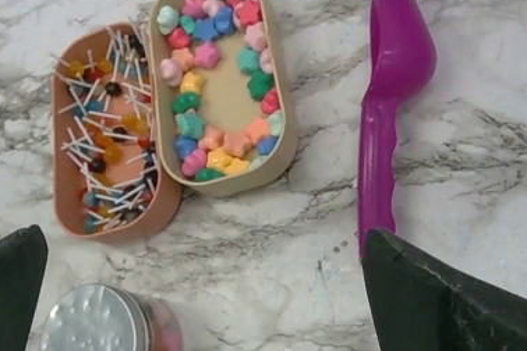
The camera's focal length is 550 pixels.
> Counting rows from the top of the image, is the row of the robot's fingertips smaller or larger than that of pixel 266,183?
larger
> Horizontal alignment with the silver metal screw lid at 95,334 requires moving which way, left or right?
left
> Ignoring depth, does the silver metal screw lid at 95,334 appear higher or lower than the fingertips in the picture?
lower
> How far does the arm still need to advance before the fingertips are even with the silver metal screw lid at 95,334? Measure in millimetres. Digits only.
73
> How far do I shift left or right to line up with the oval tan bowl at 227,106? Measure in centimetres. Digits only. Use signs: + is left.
-1.2
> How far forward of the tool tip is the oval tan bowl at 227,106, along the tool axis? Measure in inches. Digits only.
9.9
